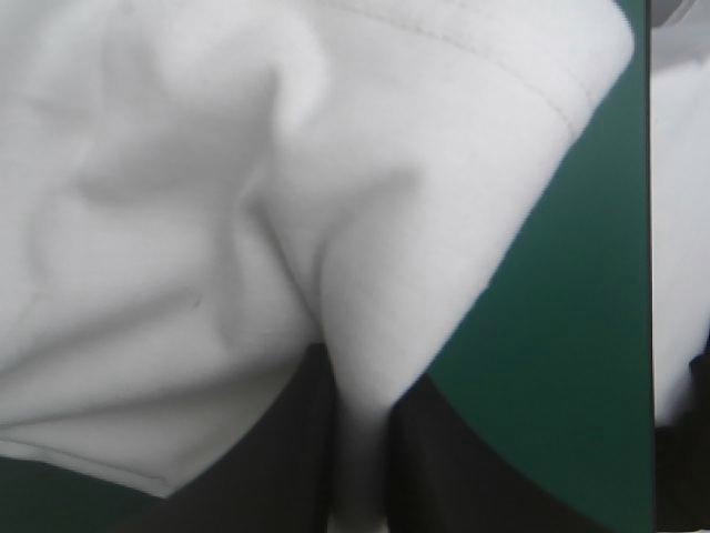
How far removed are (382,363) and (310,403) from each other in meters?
0.022

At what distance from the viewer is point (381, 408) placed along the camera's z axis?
0.348ft

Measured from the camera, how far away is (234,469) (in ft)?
0.239

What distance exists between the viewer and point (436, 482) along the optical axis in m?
0.070

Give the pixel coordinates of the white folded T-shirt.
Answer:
(223, 200)

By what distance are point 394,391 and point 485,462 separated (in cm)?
2.5

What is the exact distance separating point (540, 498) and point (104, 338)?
12.3 cm

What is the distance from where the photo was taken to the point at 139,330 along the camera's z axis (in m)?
0.150

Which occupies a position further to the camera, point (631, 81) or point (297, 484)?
point (631, 81)

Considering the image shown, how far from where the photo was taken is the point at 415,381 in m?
0.101

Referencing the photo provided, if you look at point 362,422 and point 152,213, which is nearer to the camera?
point 362,422

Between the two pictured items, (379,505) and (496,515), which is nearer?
(496,515)

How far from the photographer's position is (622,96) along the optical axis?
0.583 ft

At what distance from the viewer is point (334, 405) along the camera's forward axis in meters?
0.101

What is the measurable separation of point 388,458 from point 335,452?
0.035 ft

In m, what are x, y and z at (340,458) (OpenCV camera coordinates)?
(-0.003, 0.043, 0.110)

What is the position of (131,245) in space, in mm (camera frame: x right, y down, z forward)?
(-60, 1, 150)

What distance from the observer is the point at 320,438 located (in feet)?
0.278
